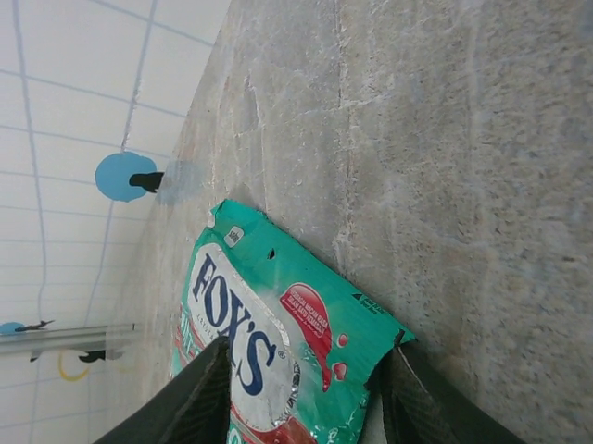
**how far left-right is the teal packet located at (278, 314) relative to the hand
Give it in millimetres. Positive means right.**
-9

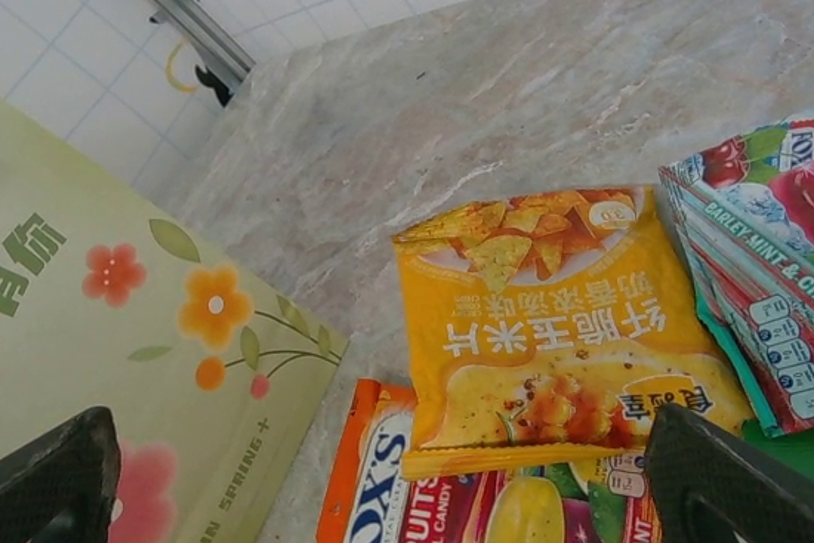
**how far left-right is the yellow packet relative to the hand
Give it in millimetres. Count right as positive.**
+71

